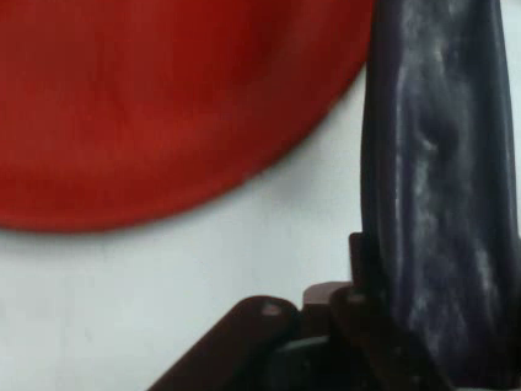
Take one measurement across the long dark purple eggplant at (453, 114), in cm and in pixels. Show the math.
Physical size: about 3.1 cm
Opposite edges: (364, 122), (510, 110)
Apparent size = sqrt((510 - 364)^2 + (122 - 110)^2) = 146 px
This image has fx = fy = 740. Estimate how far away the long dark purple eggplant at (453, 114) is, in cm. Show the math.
Distance = focal length * physical size / apparent size = 740 * 3.1 / 146 = 15.7 cm
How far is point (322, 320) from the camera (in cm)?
13.8
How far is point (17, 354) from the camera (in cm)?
29.9
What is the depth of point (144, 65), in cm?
29.5
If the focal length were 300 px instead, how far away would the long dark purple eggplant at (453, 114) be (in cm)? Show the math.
Distance = focal length * physical size / apparent size = 300 * 3.1 / 146 = 6.4 cm
